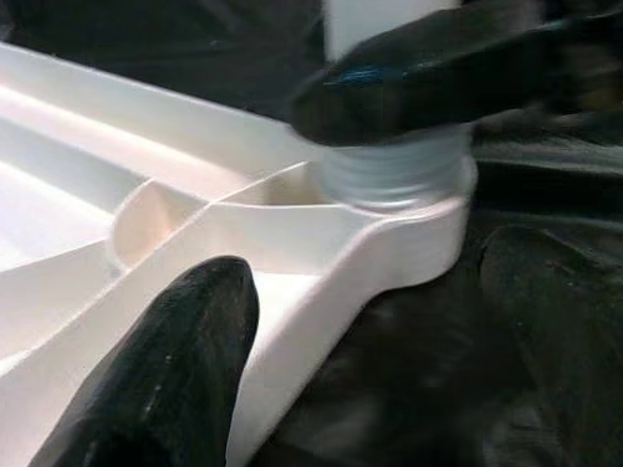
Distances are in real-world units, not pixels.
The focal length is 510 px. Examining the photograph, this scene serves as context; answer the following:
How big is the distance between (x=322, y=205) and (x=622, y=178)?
121 millimetres

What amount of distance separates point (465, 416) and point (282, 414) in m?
0.045

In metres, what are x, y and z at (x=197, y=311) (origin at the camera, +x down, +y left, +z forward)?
(0.011, 0.017, 0.075)

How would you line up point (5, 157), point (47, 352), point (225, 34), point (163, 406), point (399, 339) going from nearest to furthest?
point (163, 406)
point (47, 352)
point (399, 339)
point (5, 157)
point (225, 34)

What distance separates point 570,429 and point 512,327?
0.077ft

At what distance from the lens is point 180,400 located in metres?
0.065

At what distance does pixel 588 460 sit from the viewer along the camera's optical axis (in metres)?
0.068

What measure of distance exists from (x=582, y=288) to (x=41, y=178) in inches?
8.39

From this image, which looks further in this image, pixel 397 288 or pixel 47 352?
pixel 397 288

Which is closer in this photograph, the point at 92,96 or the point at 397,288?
the point at 397,288

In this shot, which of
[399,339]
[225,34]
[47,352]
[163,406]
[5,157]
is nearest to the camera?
[163,406]

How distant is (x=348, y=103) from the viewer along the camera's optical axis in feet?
0.387

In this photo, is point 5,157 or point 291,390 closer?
point 291,390

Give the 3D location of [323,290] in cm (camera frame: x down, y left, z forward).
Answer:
(1.4, -0.3, 12.5)

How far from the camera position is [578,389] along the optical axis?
70mm

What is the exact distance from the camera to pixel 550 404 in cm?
7.7

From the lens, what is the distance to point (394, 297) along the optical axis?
15.8 cm

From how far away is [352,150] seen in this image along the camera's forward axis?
0.441 feet

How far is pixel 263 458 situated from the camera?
0.400ft

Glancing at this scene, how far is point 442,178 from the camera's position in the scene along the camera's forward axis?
13.9 cm

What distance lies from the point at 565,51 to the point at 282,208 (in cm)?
7.9

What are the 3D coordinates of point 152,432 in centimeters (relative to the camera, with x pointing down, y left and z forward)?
(2.3, 1.8, 6.1)

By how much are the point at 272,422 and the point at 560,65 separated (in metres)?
0.106
